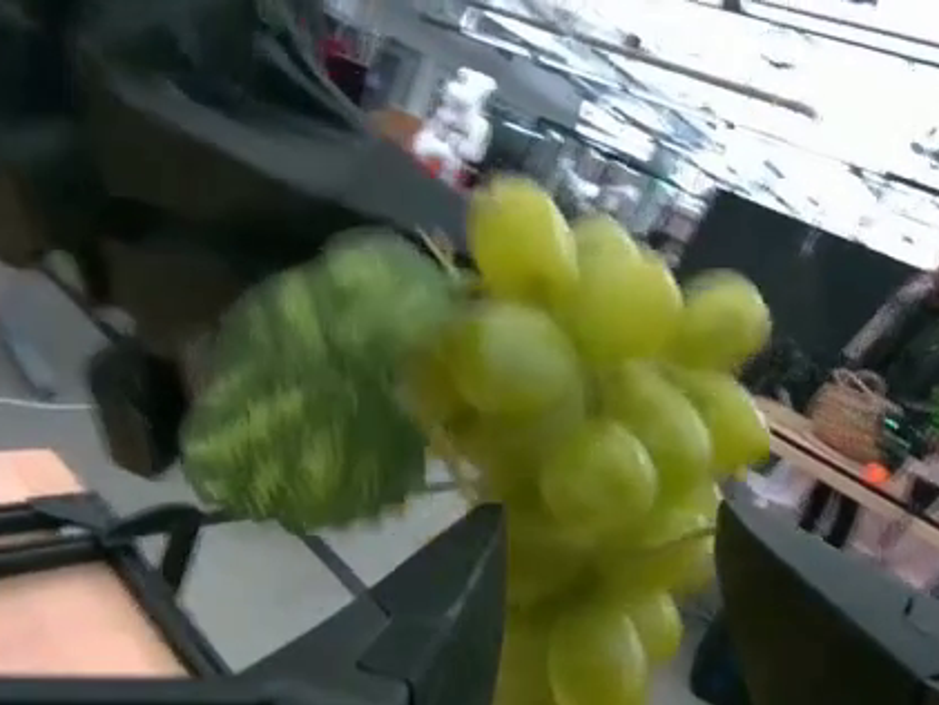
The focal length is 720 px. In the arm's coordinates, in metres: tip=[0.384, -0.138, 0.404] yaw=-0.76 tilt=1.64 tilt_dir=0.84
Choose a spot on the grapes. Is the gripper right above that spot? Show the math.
Grapes: pixel (594, 431)
Spot straight below the gripper: (610, 529)
Error right in the image ≈ -0.008 m
Error up in the image ≈ 0.002 m
Image right, in the arm's axes = (cos(yaw), sin(yaw)) = (cos(-0.76), sin(-0.76)) = (0.725, -0.689)
Image up, in the arm's axes = (-sin(yaw), cos(yaw)) = (0.689, 0.725)
Move = error right × image right + error up × image up = -0.008 × (0.725, -0.689) + 0.002 × (0.689, 0.725) = (-0.004, 0.007) m
Goal = tip + move = (0.384, -0.138) + (-0.004, 0.007) = (0.380, -0.131) m
Length of the move = √((-0.004)² + 0.007²) = 0.008 m
Lined up (within 0.02 m)? 0.008 < 0.02, so yes
